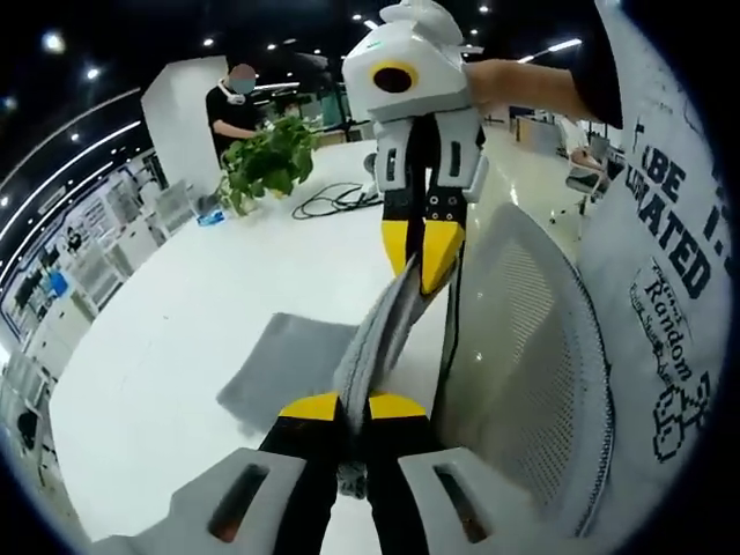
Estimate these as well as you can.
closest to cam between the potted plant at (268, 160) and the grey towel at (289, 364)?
The grey towel.
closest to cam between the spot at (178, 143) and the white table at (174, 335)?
The white table at (174, 335).
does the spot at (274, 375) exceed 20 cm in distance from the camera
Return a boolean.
True
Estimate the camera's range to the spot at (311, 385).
30.1 cm.
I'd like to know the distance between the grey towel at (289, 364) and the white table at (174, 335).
31.3 cm.
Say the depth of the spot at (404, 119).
15.6 cm.
